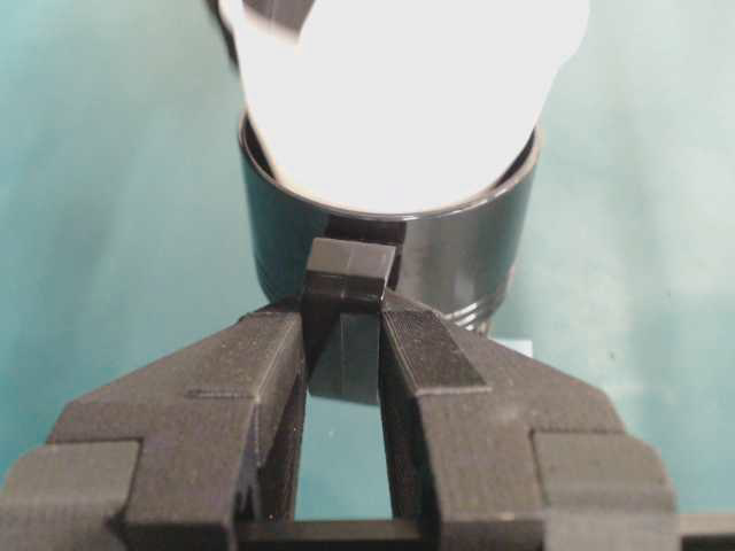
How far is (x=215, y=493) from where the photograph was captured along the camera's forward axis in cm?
7.1

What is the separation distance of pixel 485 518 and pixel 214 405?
0.110 ft

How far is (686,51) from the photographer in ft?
1.374

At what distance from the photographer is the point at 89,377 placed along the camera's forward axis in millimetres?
302

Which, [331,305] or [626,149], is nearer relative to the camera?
[331,305]

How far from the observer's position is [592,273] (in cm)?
33.1

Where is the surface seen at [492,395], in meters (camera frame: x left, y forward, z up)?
(-0.016, 0.086, -0.015)

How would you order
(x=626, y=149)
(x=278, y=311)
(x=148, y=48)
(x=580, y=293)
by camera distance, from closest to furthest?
(x=278, y=311) → (x=580, y=293) → (x=626, y=149) → (x=148, y=48)

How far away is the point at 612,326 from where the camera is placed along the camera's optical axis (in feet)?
1.036

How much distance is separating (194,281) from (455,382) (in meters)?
0.253

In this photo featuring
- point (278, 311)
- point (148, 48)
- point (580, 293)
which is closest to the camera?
point (278, 311)

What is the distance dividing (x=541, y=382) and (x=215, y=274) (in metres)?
0.257

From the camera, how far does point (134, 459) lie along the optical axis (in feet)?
0.248

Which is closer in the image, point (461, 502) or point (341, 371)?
point (461, 502)

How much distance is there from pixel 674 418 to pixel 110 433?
266mm

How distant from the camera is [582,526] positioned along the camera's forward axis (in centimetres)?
6.8

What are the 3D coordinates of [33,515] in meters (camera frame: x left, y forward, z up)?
(0.031, 0.070, -0.024)

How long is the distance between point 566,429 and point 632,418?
0.234 metres

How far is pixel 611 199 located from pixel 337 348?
251 millimetres

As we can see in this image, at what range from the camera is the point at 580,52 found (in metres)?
0.418

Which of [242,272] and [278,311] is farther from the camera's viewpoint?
[242,272]

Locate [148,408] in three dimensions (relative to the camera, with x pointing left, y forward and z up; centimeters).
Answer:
(2.4, 8.4, -1.6)

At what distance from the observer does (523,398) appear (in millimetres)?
84
